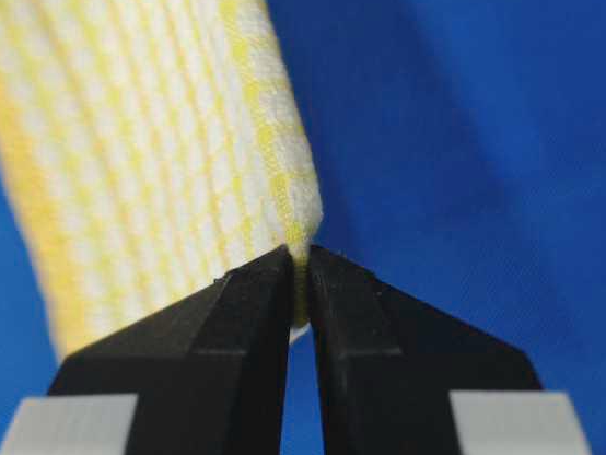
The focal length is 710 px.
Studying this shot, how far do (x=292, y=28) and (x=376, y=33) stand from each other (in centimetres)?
3.1

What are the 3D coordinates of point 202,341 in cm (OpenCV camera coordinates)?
(-1.3, 1.4, 9.0)

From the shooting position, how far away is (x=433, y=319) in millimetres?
100

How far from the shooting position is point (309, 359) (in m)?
0.238

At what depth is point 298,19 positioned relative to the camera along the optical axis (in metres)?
0.260

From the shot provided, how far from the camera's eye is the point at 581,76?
24.8 centimetres

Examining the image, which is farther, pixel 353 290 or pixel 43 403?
pixel 353 290

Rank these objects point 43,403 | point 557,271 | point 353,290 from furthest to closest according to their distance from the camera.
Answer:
1. point 557,271
2. point 353,290
3. point 43,403

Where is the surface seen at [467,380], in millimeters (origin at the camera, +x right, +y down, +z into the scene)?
(19, 17, 80)

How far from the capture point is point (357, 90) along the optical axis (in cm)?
25.4

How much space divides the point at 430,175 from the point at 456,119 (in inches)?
0.86

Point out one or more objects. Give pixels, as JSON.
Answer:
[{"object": "towel", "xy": [149, 131]}]

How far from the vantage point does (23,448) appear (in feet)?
0.223

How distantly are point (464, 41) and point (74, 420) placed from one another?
21.7cm

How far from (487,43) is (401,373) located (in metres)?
0.198

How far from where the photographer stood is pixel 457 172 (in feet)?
0.806

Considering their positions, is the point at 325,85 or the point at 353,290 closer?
the point at 353,290

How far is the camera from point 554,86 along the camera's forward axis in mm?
248
